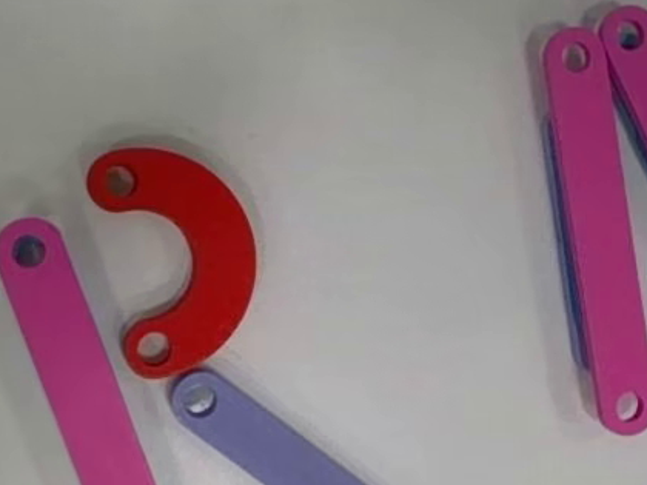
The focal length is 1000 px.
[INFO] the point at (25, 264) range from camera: 28 centimeters.
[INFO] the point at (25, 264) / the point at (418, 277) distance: 12 centimeters.
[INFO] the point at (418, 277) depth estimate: 32 centimeters.
